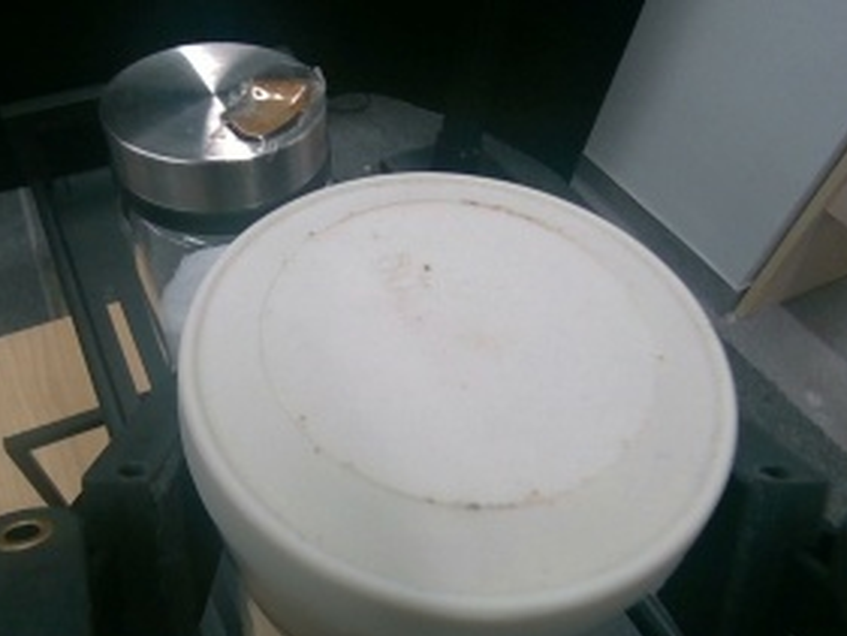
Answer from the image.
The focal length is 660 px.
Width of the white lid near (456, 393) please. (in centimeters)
5.7 cm
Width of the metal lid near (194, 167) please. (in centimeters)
5.6 cm
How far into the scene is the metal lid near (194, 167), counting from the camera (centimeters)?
16.4 cm
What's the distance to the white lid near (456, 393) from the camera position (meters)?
0.066 m
